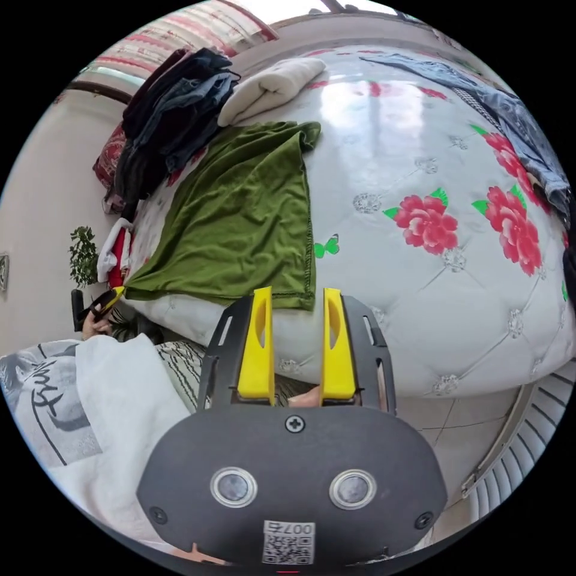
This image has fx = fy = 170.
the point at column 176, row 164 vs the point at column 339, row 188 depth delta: 322mm.
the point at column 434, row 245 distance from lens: 156mm.
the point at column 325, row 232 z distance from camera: 220mm.
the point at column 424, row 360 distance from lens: 147mm.
